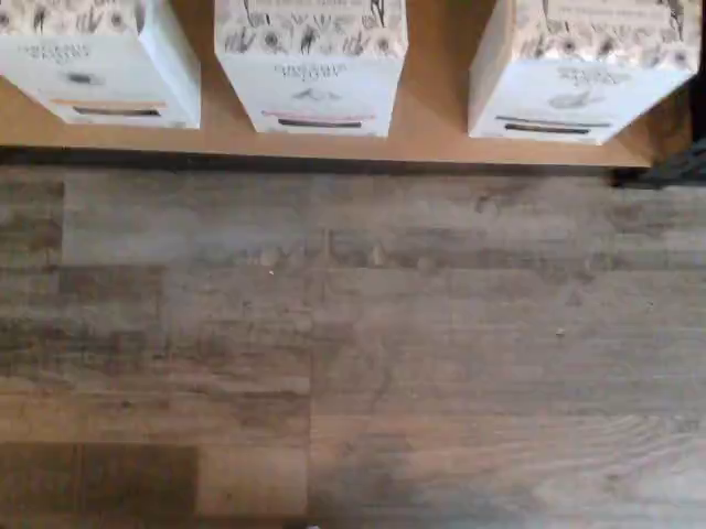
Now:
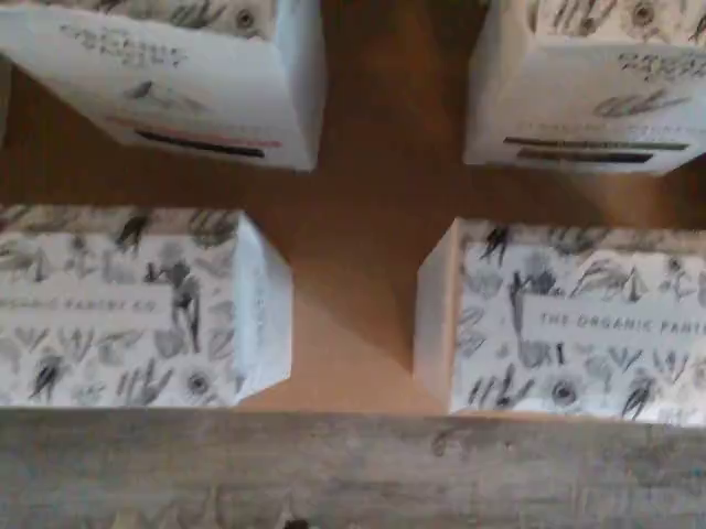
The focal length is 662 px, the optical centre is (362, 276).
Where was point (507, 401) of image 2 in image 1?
[542, 53]
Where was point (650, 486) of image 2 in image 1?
[623, 232]
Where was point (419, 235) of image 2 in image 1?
[472, 45]
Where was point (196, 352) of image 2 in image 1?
[385, 28]
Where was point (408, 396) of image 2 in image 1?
[465, 150]
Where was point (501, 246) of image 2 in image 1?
out of view
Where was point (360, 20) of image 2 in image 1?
out of view
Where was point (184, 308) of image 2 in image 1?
[379, 5]
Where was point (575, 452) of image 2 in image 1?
[573, 210]
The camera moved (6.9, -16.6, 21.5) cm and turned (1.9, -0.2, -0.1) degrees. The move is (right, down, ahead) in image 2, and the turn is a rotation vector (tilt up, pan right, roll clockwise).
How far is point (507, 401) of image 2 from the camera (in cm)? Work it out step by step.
In image 1: (542, 53)
Lens distortion: small
Corrected for the turn = (542, 53) rotated by (-1.9, 0.2, 0.1) degrees = (543, 77)
Shift in y = 77 - 401 = -324 px
Pixels from centre = 77 - 276 = -199 px
Depth = (focal length * move down - pixels from centre * move ahead) / shift = (662 * (-16.6) - (-199) * 21.5) / (-324) = (-10989.2 - (-4278.5)) / (-324) = -6710.7 / (-324) = 20.7 cm
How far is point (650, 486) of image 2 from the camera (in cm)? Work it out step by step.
In image 1: (623, 232)
Lens distortion: small
Corrected for the turn = (623, 232) rotated by (-1.9, 0.2, 0.1) degrees = (625, 254)
Shift in y = 254 - 486 = -232 px
Pixels from centre = 254 - 276 = -22 px
Depth = (focal length * move down - pixels from centre * move ahead) / shift = (662 * (-16.6) - (-22) * 21.5) / (-232) = (-10989.2 - (-473)) / (-232) = -10516.2 / (-232) = 45.3 cm
